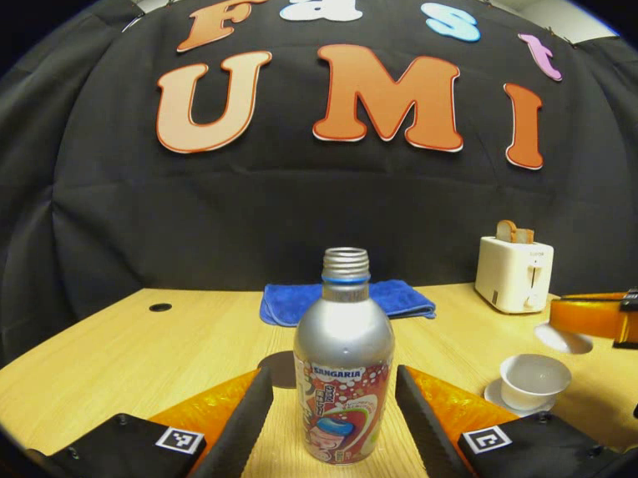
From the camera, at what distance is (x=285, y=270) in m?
0.62

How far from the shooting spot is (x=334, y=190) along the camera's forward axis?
22.85 inches

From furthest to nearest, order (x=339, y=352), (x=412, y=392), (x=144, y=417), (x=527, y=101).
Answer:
(x=527, y=101)
(x=144, y=417)
(x=339, y=352)
(x=412, y=392)

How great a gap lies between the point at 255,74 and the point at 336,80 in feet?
0.64

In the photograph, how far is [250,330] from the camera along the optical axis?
427 millimetres

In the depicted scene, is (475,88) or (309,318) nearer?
(309,318)

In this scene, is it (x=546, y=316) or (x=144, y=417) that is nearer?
(x=144, y=417)

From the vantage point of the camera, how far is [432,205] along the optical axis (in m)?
0.59

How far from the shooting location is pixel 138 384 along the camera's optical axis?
0.769ft

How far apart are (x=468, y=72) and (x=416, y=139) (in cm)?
32.3

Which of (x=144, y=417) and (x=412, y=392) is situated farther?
(x=144, y=417)

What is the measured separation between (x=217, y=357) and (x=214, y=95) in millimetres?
636

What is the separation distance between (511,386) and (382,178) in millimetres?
518

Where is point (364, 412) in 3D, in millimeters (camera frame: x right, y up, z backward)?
(28, -125, -135)

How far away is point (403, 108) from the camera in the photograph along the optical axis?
0.53 meters

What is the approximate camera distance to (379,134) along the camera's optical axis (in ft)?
1.78

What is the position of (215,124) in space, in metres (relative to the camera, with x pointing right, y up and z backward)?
(-0.244, 0.307, -0.542)

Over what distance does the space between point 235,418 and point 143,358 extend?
33.8cm

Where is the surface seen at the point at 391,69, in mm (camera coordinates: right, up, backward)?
(168, 476, -512)

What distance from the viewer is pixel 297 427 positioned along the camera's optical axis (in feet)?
0.66

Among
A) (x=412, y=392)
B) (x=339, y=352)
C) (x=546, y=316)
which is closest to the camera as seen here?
(x=412, y=392)

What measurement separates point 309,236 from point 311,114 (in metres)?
0.32

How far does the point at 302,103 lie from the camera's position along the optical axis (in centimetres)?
53.5
